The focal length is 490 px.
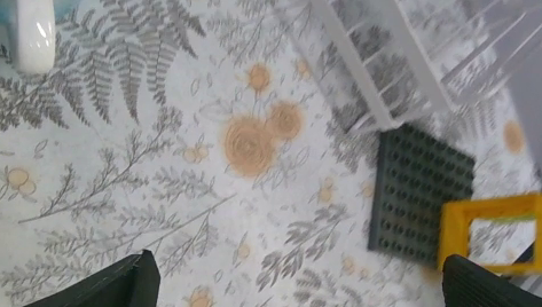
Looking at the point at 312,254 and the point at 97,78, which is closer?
the point at 97,78

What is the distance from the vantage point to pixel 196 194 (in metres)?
0.340

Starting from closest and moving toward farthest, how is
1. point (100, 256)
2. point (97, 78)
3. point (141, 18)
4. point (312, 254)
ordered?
point (100, 256)
point (97, 78)
point (141, 18)
point (312, 254)

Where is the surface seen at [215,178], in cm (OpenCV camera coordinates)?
(-3.8, 1.8, 35.1)

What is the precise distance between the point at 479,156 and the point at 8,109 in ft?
1.465

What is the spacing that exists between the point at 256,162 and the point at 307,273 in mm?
95

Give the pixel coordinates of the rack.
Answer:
(411,21)

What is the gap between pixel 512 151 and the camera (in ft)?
1.867

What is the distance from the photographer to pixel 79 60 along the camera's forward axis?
316 millimetres

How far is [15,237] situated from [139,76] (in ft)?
0.413

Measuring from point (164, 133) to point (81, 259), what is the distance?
0.096m

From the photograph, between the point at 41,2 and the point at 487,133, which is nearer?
the point at 41,2

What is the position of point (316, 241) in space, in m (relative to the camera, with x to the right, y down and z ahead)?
(0.037, 0.070, 0.387)

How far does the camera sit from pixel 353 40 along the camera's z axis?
453 mm

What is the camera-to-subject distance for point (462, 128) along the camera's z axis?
20.53 inches

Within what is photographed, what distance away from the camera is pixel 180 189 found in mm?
335

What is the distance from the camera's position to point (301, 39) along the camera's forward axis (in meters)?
0.418

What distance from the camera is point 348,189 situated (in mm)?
416
